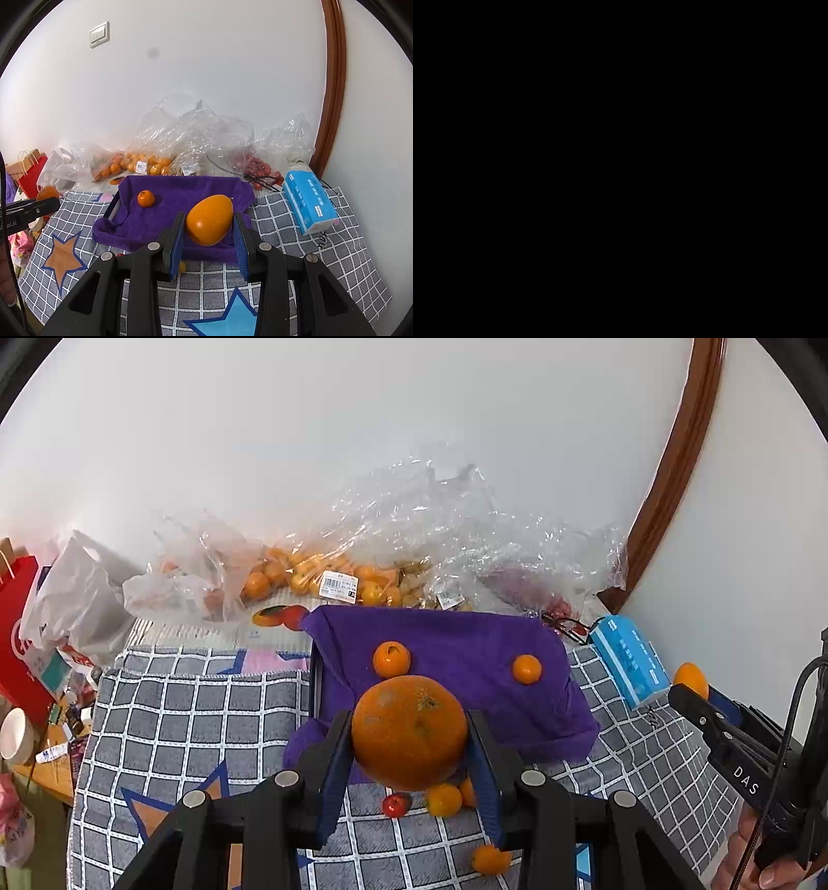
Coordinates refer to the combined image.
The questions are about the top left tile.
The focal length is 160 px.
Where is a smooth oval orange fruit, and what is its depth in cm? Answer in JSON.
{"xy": [210, 222], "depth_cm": 9.8}
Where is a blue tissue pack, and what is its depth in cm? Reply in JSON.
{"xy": [310, 202], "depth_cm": 28.9}
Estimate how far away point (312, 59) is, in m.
0.332
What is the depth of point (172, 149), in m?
0.473
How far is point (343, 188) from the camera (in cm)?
40.5
